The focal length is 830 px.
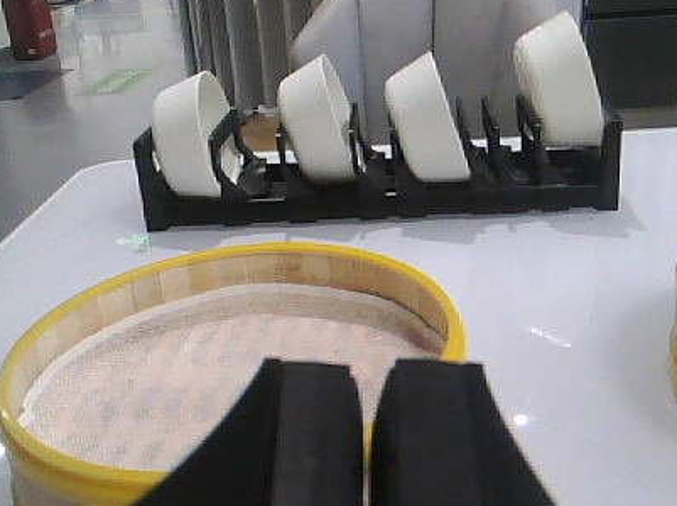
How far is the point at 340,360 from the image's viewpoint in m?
0.460

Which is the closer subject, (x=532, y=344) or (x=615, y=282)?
(x=532, y=344)

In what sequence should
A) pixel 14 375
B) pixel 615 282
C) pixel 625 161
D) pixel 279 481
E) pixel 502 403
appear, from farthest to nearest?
pixel 625 161, pixel 615 282, pixel 502 403, pixel 14 375, pixel 279 481

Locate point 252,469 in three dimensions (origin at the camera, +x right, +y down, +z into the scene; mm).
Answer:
(-9, 22, 87)

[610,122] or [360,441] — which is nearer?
[360,441]

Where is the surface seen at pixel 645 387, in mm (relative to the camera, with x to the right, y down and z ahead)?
(169, 74, 452)

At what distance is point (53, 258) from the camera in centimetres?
68.3

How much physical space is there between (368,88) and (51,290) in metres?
0.990

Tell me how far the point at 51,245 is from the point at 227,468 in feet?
2.181

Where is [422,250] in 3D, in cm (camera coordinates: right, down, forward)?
(6.6, -0.2, 64.4)

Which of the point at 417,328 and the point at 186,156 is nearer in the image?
the point at 417,328

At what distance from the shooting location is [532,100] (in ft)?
2.249

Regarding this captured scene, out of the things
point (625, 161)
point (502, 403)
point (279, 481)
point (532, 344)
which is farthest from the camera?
point (625, 161)

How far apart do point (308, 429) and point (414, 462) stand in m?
0.014

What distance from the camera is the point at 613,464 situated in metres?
0.395

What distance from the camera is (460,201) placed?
693 millimetres

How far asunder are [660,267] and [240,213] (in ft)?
1.122

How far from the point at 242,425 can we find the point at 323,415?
0.033 feet

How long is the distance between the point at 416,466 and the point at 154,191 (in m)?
0.646

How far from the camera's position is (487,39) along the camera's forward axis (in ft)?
4.747

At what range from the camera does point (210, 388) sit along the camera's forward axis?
44.3 cm

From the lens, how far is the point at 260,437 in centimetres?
9.3

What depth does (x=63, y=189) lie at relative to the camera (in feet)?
2.772
